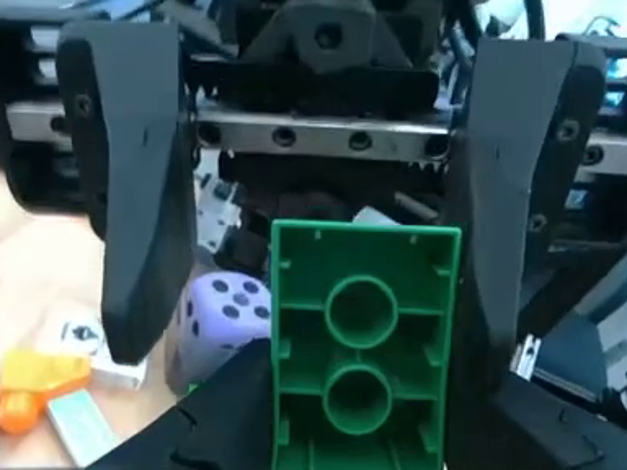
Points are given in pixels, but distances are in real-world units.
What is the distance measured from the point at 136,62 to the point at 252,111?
0.036 metres

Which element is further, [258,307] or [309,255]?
[258,307]

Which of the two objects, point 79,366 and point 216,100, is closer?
point 216,100

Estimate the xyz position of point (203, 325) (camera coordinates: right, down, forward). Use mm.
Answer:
(-97, 79, 458)

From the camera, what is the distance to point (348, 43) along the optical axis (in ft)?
0.473

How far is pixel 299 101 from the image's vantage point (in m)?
0.149

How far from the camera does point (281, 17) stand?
0.143m

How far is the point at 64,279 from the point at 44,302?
0.039m

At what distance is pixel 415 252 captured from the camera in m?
0.090

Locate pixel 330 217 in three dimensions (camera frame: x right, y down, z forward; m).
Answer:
(0.005, -0.005, 0.168)

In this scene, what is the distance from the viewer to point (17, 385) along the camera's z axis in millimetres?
374

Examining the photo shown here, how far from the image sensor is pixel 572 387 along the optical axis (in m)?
0.777

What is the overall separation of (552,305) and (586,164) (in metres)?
0.534

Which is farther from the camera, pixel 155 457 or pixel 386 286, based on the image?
pixel 386 286

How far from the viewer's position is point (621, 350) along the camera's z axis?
1.682 meters

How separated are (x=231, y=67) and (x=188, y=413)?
0.333 feet

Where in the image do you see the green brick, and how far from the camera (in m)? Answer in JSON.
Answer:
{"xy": [363, 356], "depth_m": 0.092}

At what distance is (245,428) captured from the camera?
0.072 metres
